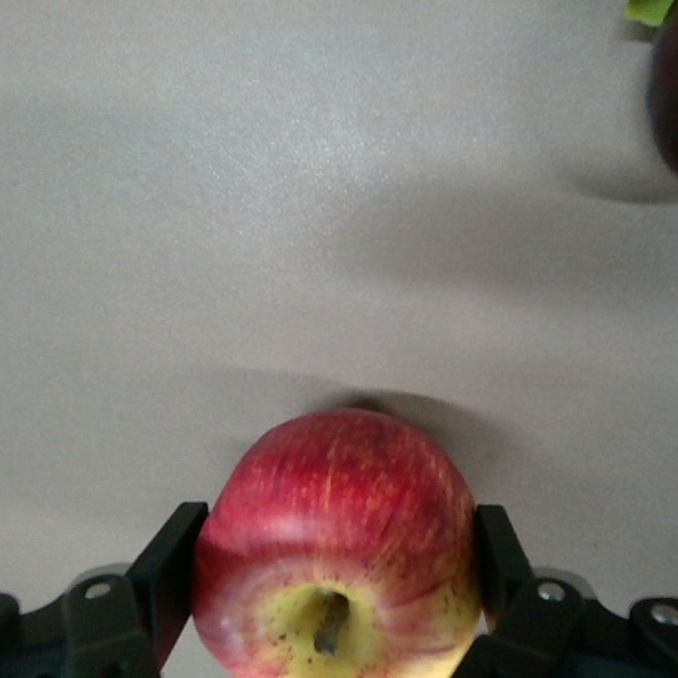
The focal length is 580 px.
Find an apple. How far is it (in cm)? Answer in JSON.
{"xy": [337, 565], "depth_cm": 11.7}
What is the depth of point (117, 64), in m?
0.17
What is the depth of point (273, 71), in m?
0.16
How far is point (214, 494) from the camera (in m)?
0.20
